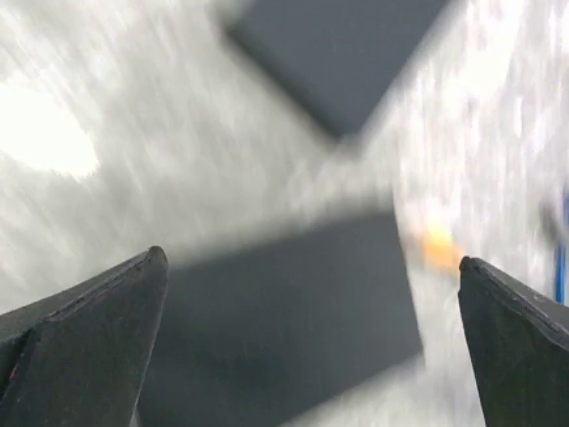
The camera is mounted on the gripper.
How far off is the switch near (281,339) from whoever took this picture, in metres? Answer: 0.258 metres.
How far off is the surface at (289,408) from whoever took this picture, in metres? Answer: 0.259 metres.
How far off is the surface at (344,225) from whoever took this picture, in metres? Answer: 0.274 metres.
How far off is the surface at (535,49) from whoever took this picture, in metres? Answer: 0.379 metres.
How far off is the surface at (113,4) from whoever took this picture, in metres? Answer: 0.249 metres.
How far off is the surface at (434,174) from whoever took this picture, in metres? Answer: 0.333 metres.
Please report the distance between the lens and the surface at (86,384). (in metres) Answer: 0.107 metres.
